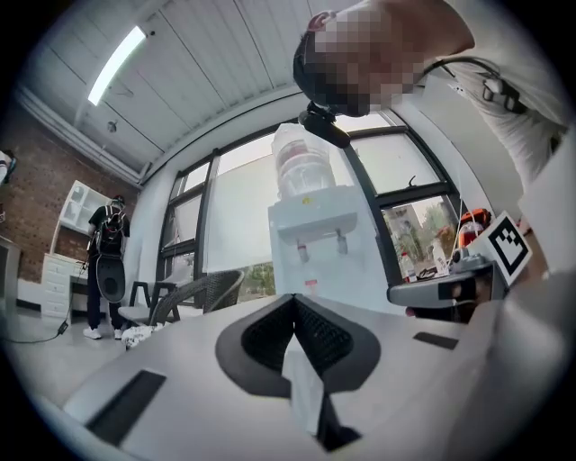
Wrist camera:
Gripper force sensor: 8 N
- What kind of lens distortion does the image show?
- Strong fisheye distortion
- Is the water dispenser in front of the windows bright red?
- No, the water dispenser is white.
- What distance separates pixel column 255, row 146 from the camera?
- Around 170.4 cm
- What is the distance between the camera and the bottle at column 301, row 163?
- Around 51.2 cm
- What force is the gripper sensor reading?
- 8 N
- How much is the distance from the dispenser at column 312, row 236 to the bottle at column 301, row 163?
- Around 30.6 cm
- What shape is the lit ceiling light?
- A long, straight strip
